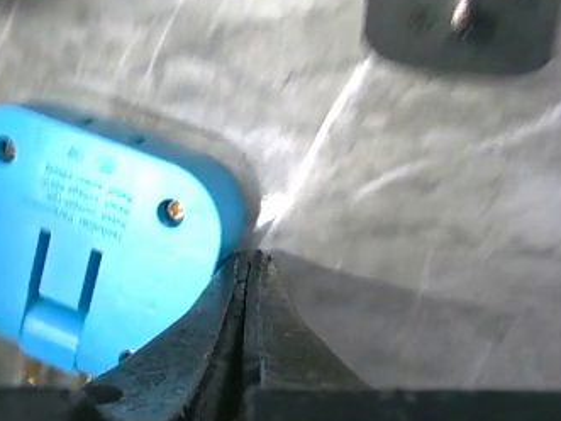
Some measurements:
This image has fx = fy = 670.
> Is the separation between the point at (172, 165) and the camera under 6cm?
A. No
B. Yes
A
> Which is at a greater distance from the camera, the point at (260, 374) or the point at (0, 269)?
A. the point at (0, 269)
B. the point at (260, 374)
A
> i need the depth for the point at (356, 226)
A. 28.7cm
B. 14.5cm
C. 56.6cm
B
